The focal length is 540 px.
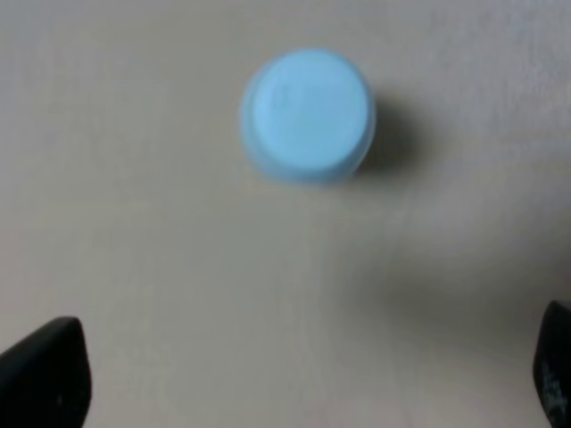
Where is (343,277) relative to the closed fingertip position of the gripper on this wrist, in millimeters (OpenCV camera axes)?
(26, 3, 177)

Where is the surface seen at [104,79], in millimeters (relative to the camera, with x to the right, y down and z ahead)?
(-103, -76, 302)

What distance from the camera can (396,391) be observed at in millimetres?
300

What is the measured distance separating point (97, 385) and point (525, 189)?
26.6 cm

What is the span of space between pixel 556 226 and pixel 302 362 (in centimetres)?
15.9

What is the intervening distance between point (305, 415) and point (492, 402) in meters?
0.200

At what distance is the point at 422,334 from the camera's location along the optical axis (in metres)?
0.300

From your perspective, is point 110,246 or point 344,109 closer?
point 344,109

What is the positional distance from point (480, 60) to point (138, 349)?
0.259 meters

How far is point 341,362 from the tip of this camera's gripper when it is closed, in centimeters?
18.5

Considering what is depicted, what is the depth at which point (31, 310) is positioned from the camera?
0.300m

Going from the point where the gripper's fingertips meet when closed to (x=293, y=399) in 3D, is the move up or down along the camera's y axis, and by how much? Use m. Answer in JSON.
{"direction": "down", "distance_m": 0.070}

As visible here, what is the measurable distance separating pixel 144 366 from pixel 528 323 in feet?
0.695

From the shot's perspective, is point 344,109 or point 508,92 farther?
point 508,92

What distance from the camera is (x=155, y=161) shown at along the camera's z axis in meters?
0.301

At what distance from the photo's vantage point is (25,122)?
0.990 ft

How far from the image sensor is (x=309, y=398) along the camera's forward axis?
0.982 ft

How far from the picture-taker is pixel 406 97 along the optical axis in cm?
30.2

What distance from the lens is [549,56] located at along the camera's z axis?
0.303 meters

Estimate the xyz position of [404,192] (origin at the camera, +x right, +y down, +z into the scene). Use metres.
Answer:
(0.063, -0.014, 0.301)

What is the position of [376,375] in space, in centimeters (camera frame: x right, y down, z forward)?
(4.8, 8.7, 30.0)

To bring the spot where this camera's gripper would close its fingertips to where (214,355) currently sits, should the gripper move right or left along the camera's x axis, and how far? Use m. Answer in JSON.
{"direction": "left", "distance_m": 0.045}

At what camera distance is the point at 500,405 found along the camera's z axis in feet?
0.365

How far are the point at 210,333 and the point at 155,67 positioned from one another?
151 millimetres

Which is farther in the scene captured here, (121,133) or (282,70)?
(121,133)
